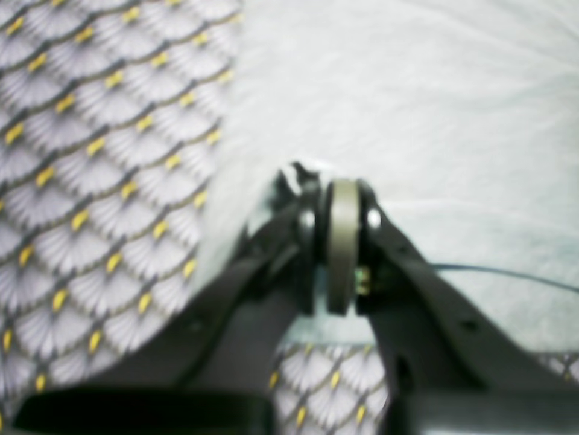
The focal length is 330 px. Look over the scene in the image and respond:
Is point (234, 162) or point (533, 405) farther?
point (234, 162)

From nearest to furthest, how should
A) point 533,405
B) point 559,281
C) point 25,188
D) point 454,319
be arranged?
1. point 533,405
2. point 454,319
3. point 25,188
4. point 559,281

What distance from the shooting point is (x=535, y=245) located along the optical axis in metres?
0.237

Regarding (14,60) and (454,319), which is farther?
(14,60)

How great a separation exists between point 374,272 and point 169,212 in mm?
146

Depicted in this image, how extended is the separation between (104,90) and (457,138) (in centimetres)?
23.9

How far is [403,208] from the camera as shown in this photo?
0.737ft

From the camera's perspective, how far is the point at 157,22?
21.7cm

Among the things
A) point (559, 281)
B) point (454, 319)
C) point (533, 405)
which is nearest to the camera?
point (533, 405)

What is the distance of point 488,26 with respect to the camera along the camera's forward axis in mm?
257

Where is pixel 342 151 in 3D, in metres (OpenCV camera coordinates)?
(0.037, -0.045, 0.223)

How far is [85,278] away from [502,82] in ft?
1.070

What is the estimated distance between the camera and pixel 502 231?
0.771 feet

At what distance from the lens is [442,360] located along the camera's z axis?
5.8 centimetres

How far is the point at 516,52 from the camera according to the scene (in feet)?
0.848

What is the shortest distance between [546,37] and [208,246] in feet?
1.108

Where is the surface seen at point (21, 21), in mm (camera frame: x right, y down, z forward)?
(-153, -113, 206)

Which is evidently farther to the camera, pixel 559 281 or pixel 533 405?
pixel 559 281

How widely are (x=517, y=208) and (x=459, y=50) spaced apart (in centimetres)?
13.4

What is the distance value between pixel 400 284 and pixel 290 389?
155 millimetres

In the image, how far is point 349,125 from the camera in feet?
0.742

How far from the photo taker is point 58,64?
0.675ft

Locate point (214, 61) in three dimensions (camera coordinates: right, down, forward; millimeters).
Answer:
(-47, -100, 219)
